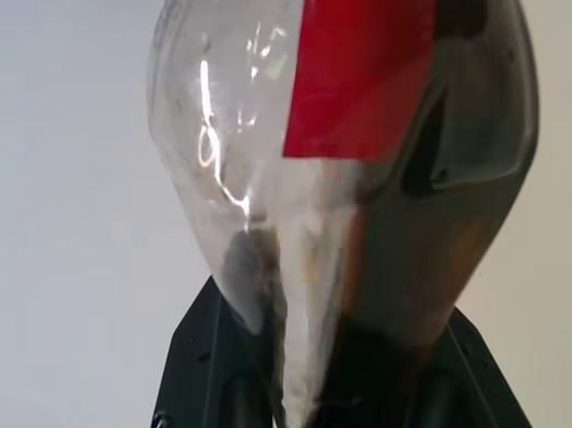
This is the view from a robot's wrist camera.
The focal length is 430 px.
How far from the camera would you say the bottle at pixel (359, 152) is? [m] Tell me briefly. About 0.058 meters.
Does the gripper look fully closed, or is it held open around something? Held open around something
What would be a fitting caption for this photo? A shiny, see-through object with a red patch is seen up close in front of a pale background.
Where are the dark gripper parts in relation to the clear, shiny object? The dark gripper parts are on either side of the lower end of the clear, shiny object.
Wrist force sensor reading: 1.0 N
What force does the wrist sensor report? The wrist sensor reports a force of 1.0 N.
